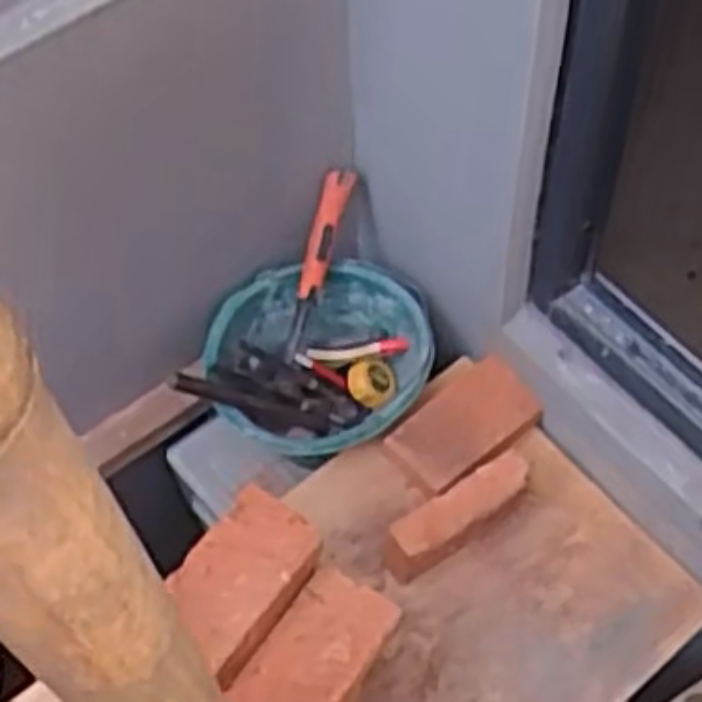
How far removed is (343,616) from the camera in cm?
115.7

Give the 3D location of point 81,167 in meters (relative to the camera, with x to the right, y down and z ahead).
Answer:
(-0.285, -0.191, 1.338)

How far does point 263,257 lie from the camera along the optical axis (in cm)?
150.9

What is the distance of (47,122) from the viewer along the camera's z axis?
4.209ft

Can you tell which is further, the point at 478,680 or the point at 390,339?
the point at 390,339

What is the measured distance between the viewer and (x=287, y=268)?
1.523m

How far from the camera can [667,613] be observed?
4.523 feet

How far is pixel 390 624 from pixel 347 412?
41.2 cm

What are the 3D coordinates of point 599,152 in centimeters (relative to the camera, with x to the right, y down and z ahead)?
(27.0, -21.2, 130.6)

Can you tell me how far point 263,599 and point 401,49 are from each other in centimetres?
67.9

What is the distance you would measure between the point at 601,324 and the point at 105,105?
23.61 inches

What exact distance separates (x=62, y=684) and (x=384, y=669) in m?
0.940

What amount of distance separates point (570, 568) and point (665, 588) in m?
0.118

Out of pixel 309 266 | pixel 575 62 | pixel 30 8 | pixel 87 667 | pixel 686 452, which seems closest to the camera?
pixel 87 667

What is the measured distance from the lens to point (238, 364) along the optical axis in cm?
148.3

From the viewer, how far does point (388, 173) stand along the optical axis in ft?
5.230

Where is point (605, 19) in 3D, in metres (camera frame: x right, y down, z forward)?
(0.245, -0.313, 1.173)

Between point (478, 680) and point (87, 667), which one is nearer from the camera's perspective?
point (87, 667)

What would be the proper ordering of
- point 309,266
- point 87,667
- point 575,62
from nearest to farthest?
1. point 87,667
2. point 575,62
3. point 309,266

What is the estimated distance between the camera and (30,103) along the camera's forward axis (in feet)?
4.133

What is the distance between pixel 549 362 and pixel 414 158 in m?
0.329

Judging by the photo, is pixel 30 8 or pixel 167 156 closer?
pixel 30 8

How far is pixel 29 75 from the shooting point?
1226mm
